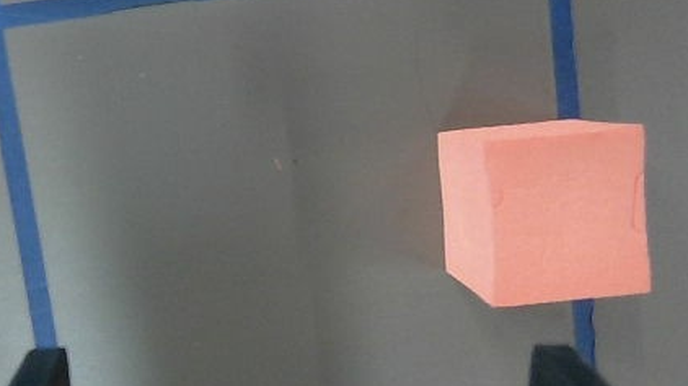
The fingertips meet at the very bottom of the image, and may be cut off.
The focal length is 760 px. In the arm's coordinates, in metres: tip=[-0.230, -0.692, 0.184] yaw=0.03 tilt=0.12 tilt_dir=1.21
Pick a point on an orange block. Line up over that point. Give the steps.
Orange block: pixel (543, 197)
Going straight down, the gripper lands at: (259, 233)
Offset right in the picture ≈ 0.102 m
Offset up in the picture ≈ 0.021 m
Picture right, in the arm's axes = (cos(yaw), sin(yaw)) = (cos(0.03), sin(0.03)) = (1.000, 0.030)
Picture up, in the arm's axes = (-sin(yaw), cos(yaw)) = (-0.030, 1.000)
Move = offset right × picture right + offset up × picture up = 0.102 × (1.000, 0.030) + 0.021 × (-0.030, 1.000) = (0.101, 0.024) m
Target = tip + move = (-0.230, -0.692) + (0.101, 0.024) = (-0.129, -0.668) m
Length of the move = √(0.101² + 0.024²) = 0.104 m
Lined up before moving (within 0.02 m)? 0.104 ≥ 0.02, so no
